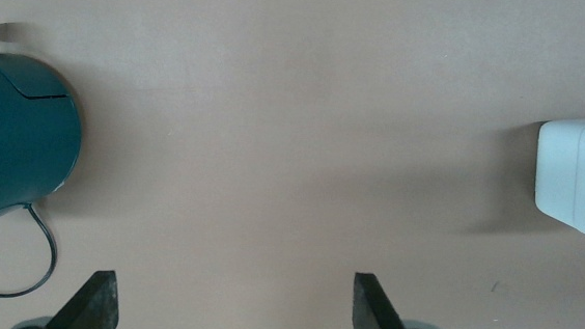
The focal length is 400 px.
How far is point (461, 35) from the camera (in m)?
0.59
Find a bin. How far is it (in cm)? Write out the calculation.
Location: (563, 174)
Edge pixels: (561, 120), (561, 221)
Size in the image = 221 − 120 = 101 px
Physical size ≈ 14.0 cm
Depth = focal length × physical size / size in the image = 400 × 14.0 / 101 = 55.4 cm
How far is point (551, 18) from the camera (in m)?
0.58
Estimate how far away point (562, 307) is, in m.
0.65
